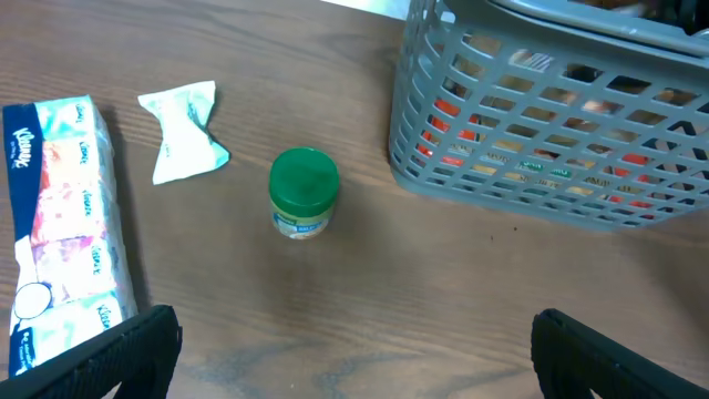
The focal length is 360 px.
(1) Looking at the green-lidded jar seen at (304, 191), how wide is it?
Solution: 62 mm.
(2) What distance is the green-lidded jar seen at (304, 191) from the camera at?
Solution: 331 mm.
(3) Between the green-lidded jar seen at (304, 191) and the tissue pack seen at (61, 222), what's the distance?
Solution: 208 mm.
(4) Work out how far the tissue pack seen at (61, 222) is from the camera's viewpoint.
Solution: 304 mm.
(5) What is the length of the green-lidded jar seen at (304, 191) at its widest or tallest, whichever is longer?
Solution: 96 mm.
